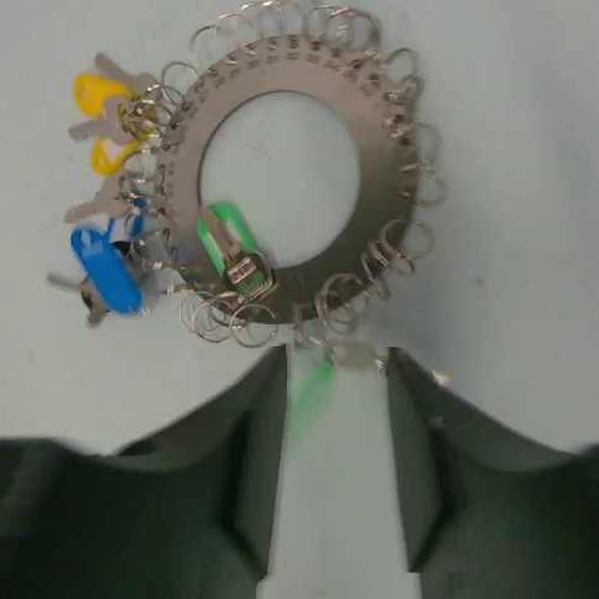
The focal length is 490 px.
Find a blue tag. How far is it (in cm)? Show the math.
Pixel: (104, 265)
Edges: (81, 226), (132, 312)
Span in pixels = √((132 - 81)² + (312 - 226)²) = 100 px
True span ≈ 5.4 cm
Distance from the camera = focal length × true span / span in pixels = 490 × 5.4 / 100 = 26.5 cm
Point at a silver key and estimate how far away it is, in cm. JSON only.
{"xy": [140, 81], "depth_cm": 27.9}
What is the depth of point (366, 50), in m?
0.24
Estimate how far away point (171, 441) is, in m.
0.08
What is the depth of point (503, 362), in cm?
21.5
